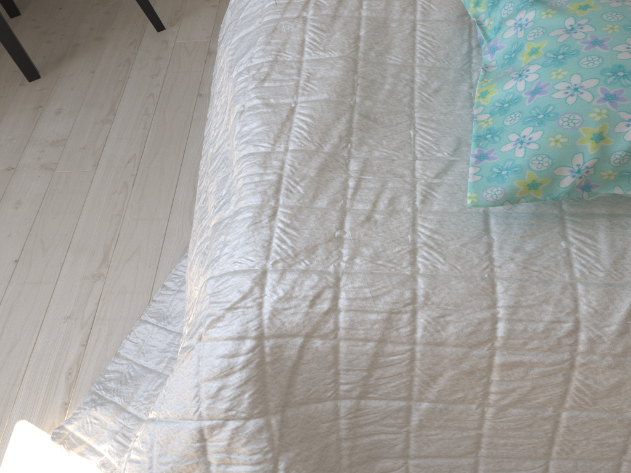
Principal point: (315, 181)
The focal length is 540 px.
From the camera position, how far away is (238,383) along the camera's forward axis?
22.9 inches

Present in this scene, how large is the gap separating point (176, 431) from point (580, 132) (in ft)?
1.77

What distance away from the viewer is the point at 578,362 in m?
0.56

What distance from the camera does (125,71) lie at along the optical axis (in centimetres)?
161

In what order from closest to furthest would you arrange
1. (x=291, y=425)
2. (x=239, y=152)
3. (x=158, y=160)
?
(x=291, y=425) < (x=239, y=152) < (x=158, y=160)

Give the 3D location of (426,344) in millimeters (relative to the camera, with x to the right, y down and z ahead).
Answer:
(117, 171, 570)

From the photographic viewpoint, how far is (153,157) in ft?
4.59

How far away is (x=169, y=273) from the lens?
119 centimetres

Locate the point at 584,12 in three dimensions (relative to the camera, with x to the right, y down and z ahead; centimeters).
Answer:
(30, -19, 61)

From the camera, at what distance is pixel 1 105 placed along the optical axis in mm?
1576

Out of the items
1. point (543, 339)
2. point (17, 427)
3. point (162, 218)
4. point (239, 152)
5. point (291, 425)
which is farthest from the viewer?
point (162, 218)

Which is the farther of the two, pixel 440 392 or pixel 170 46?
pixel 170 46

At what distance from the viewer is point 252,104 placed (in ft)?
2.48

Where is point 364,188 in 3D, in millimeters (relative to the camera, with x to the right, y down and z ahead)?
(59, 8, 656)

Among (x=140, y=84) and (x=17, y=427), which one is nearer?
(x=17, y=427)

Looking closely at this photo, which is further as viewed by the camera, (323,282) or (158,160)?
(158,160)

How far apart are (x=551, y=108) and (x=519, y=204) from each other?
4.6 inches

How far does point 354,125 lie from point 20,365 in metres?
0.87

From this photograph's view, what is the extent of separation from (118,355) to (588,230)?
0.90 metres

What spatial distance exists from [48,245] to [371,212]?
3.08 feet

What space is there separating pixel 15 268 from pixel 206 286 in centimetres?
81

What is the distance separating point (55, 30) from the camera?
177cm

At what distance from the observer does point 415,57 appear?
30.5 inches
